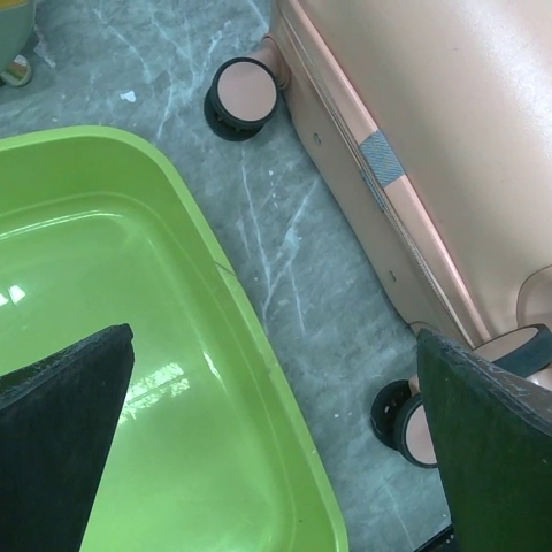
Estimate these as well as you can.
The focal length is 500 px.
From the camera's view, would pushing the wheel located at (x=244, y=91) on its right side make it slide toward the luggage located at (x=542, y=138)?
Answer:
No
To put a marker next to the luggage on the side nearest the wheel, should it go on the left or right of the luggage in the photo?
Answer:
Left
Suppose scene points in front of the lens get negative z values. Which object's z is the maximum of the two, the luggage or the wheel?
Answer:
The luggage
